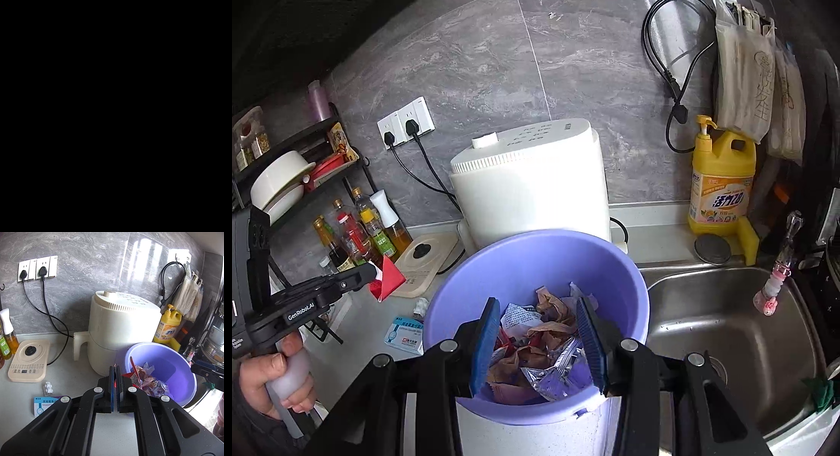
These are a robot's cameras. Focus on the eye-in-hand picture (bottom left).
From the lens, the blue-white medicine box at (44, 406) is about 215 mm away.
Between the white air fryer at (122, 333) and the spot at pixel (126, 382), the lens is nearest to the spot at pixel (126, 382).
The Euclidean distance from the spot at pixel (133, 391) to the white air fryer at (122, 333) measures 195 mm.
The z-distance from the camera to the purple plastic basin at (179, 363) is 264 mm.
